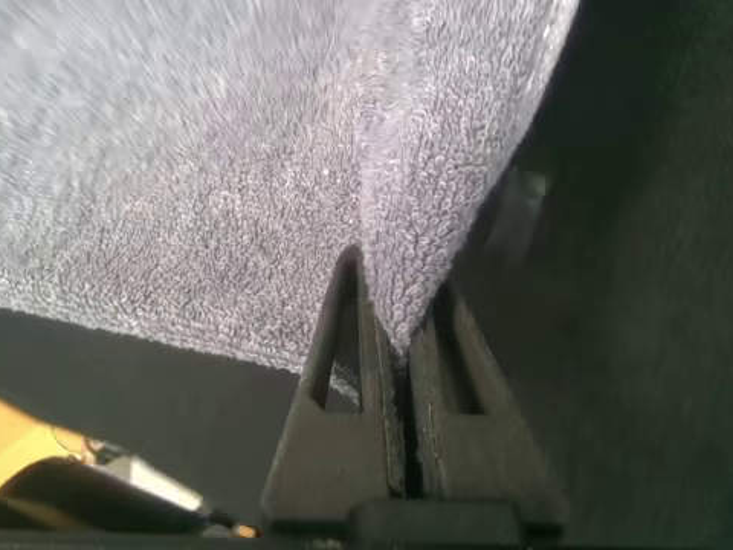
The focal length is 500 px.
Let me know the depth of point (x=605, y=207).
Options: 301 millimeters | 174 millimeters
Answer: 174 millimeters
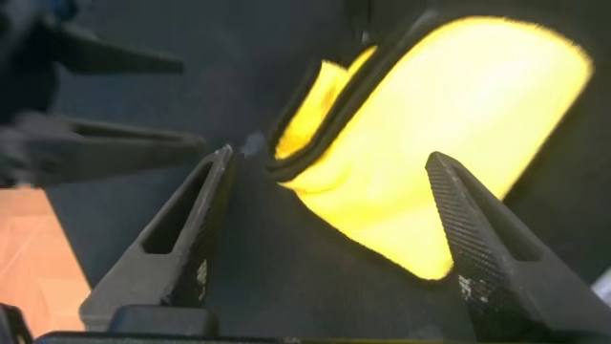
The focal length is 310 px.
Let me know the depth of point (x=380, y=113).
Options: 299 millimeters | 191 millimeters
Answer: 191 millimeters
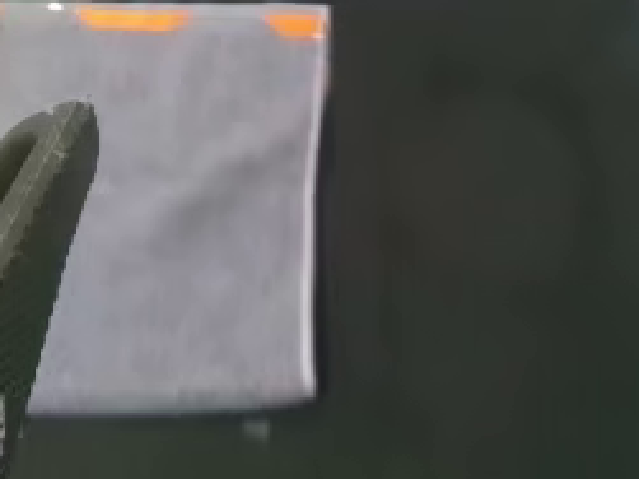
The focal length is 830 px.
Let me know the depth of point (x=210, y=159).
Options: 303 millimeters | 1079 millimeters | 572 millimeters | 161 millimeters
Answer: 572 millimeters
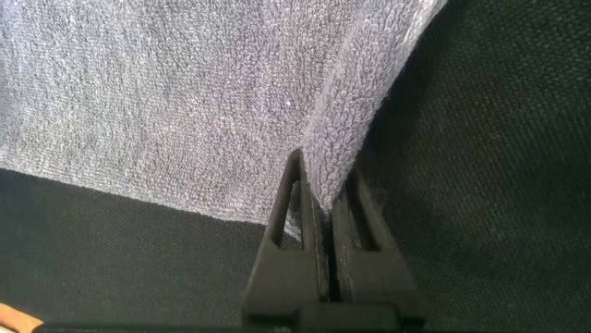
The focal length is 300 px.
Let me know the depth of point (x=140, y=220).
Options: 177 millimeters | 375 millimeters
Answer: 177 millimeters
